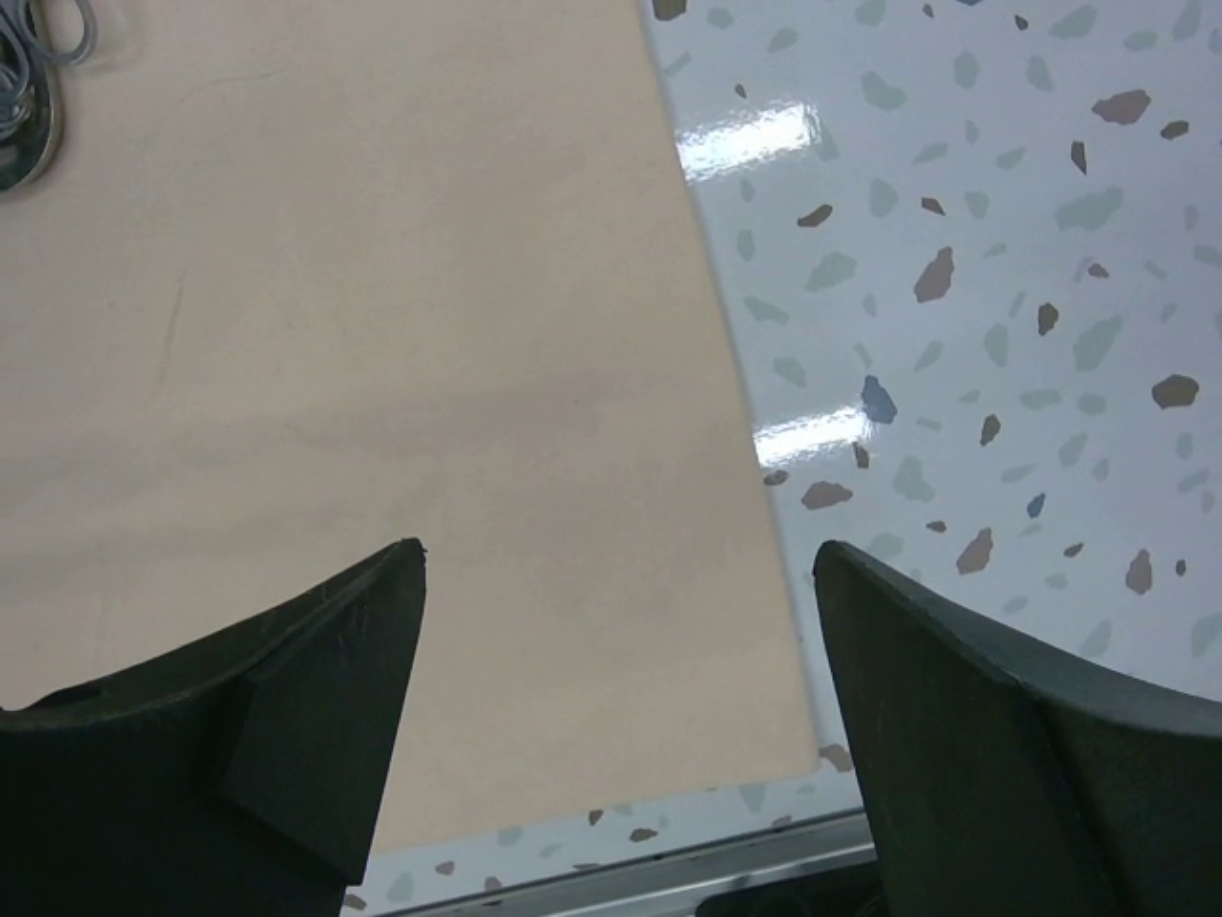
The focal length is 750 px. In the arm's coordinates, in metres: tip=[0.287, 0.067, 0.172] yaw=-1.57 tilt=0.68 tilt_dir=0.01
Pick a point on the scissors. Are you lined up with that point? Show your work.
Scissors: at (31, 119)
Where the gripper would land if it went straight down: (627, 436)
Error right in the image ≈ -0.214 m
Error up in the image ≈ 0.117 m
Image right, in the arm's axes = (cos(yaw), sin(yaw)) = (cos(-1.57), sin(-1.57)) = (0.001, -1.000)
Image up, in the arm's axes = (-sin(yaw), cos(yaw)) = (1.000, 0.001)
Move = error right × image right + error up × image up = -0.214 × (0.001, -1.000) + 0.117 × (1.000, 0.001) = (0.117, 0.214) m
New position = tip + move = (0.287, 0.067) + (0.117, 0.214) = (0.404, 0.281) m
Length of the move = √(0.117² + 0.214²) = 0.244 m
Lined up (within 0.02 m)? 0.244 ≥ 0.02, so no
